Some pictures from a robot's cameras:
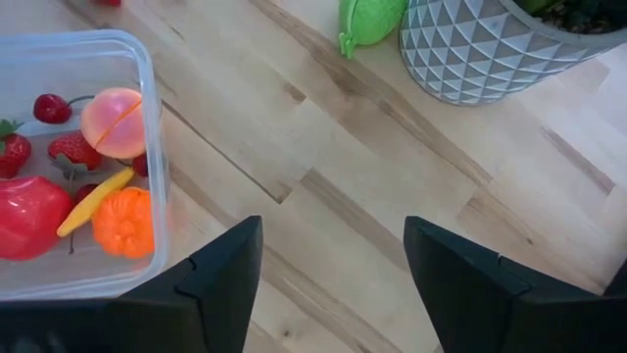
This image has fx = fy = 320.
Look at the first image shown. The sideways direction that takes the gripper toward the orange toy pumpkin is left.
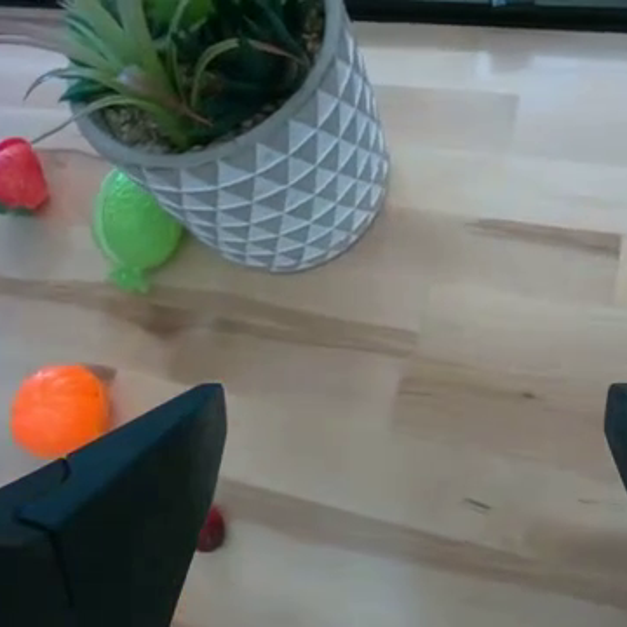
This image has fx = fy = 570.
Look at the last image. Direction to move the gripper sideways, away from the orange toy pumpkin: right.
